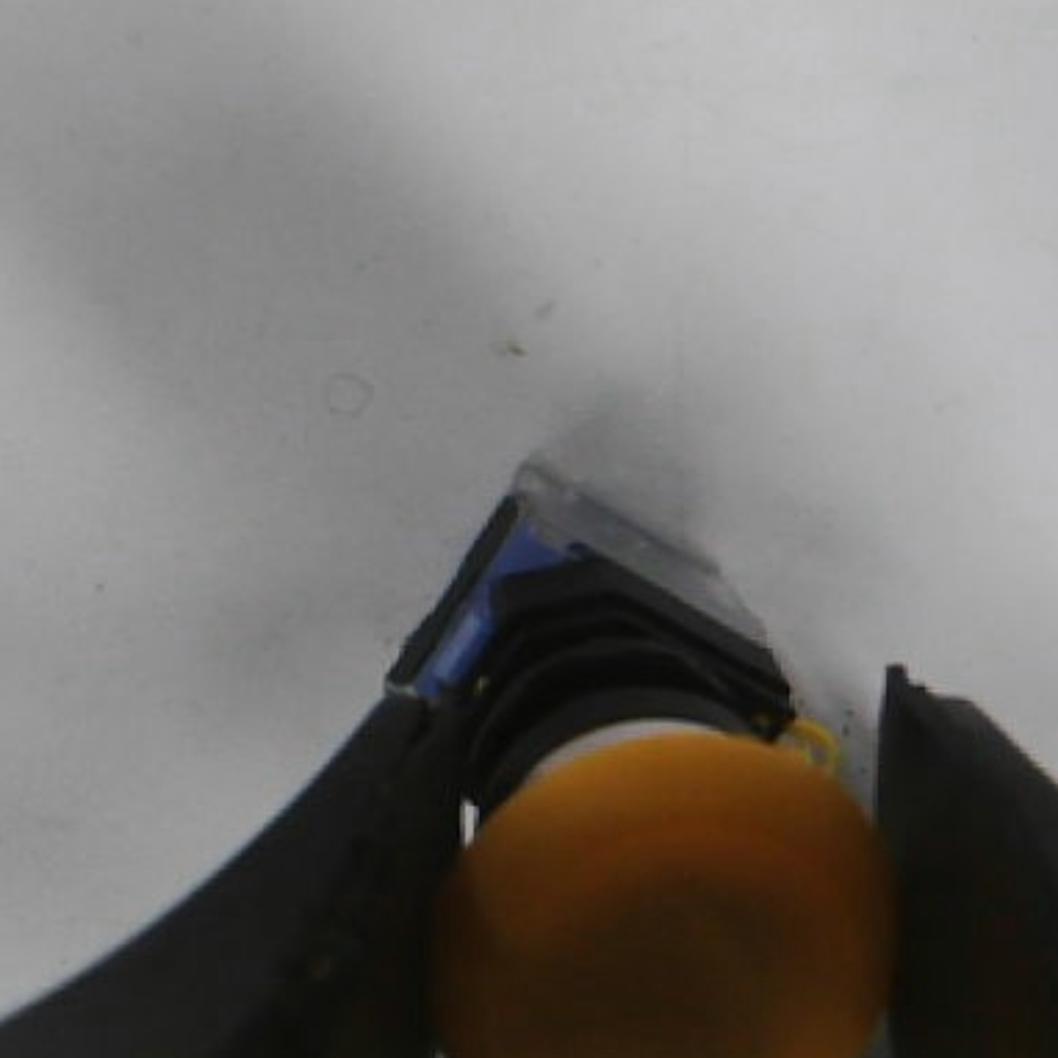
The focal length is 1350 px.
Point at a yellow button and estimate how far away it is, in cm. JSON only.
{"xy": [666, 929], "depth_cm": 10.1}
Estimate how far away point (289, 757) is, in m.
0.17
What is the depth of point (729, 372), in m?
0.17
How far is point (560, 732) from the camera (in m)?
0.12
